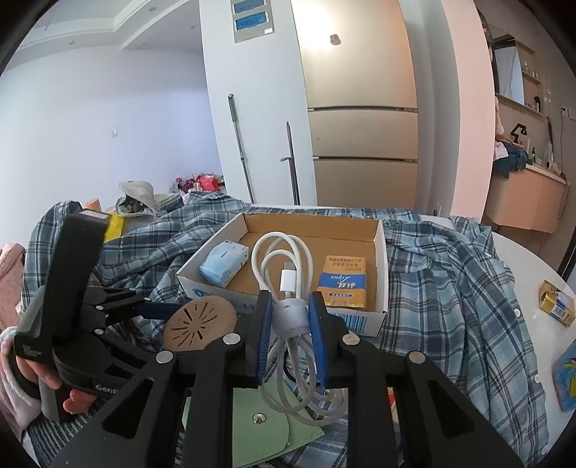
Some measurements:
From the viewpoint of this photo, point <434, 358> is 157 millimetres away.
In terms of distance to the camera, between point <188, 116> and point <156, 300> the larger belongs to point <188, 116>.
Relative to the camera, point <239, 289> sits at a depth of 278 millimetres.
